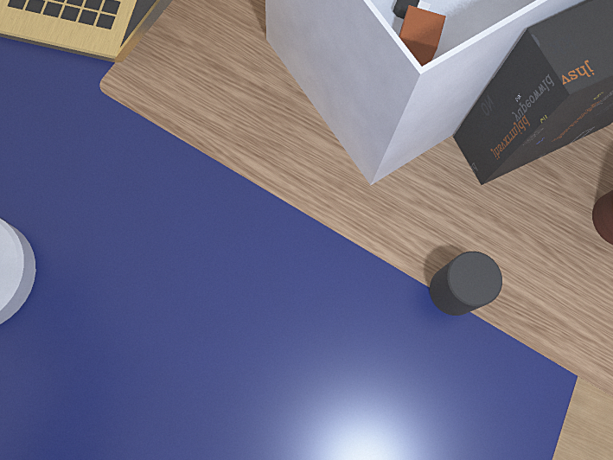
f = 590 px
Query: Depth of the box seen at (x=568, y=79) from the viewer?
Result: roughly 42.8 cm
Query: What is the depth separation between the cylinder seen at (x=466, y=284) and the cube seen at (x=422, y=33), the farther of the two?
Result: roughly 9.2 cm
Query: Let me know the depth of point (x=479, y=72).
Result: roughly 47.7 cm
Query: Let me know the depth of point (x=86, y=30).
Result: roughly 62.6 cm
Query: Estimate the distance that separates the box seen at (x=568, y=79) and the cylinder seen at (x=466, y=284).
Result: roughly 18.8 cm
